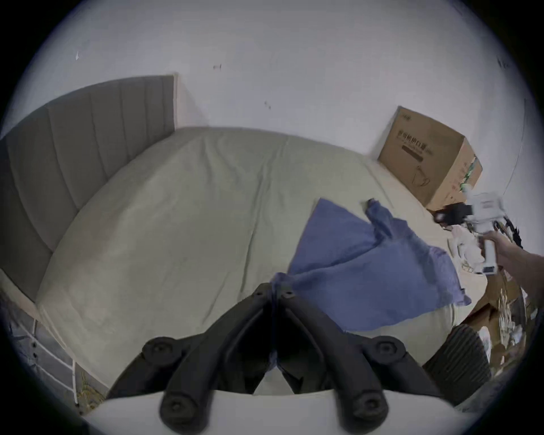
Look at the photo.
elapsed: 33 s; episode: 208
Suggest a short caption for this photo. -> Robot gripper handling fabric on bed
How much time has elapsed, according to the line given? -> The elapsed time is 33 seconds.
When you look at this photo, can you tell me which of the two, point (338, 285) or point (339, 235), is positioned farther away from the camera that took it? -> point (339, 235)
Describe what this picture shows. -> A black gripper reaches over a bed with a pale cover and a grey headboard, where a bluish-purple piece of clothing lies, while a cardboard box and a hand with a white and black device are at the right.
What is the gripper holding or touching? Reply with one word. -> Cloth
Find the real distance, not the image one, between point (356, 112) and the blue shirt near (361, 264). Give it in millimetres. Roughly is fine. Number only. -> 1047
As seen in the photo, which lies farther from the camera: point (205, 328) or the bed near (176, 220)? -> bed near (176, 220)
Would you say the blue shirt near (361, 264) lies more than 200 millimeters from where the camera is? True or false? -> True.
